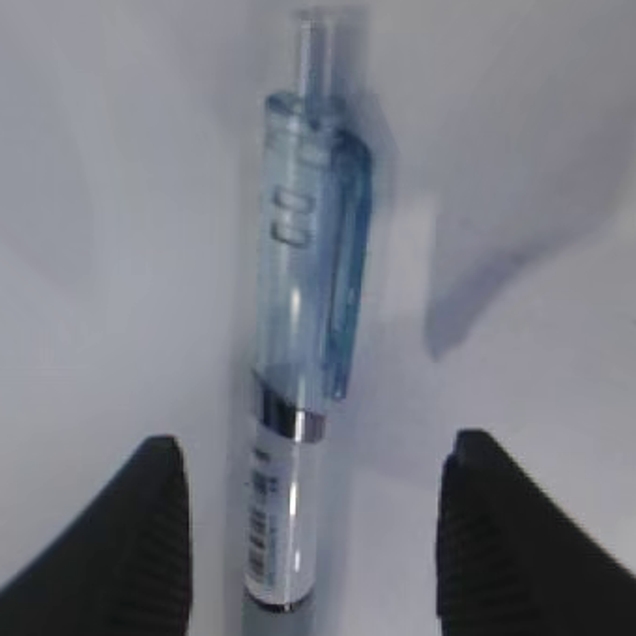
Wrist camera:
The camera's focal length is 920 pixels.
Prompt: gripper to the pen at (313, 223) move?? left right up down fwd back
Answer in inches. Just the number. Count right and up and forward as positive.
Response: [0.0, 1.1, 0.7]

